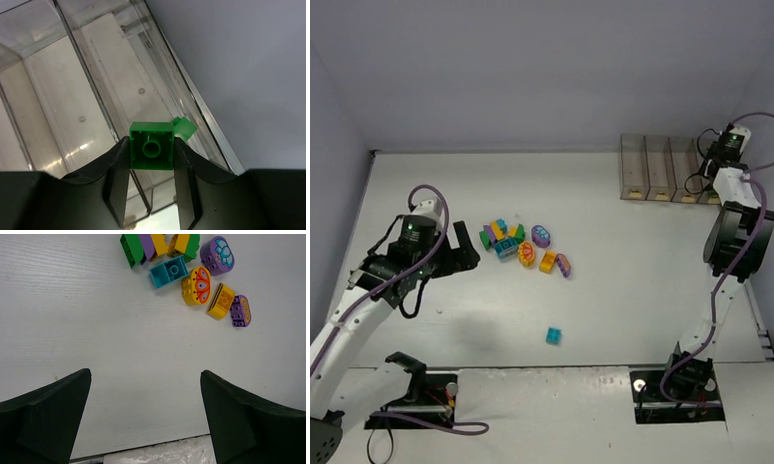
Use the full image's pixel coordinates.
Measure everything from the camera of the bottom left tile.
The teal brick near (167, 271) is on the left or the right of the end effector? right
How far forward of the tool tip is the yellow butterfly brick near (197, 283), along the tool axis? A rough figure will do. Approximately 0.20 m.
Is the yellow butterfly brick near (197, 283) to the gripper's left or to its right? I'd say right.
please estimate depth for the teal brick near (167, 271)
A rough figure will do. I'd estimate 0.29 m.
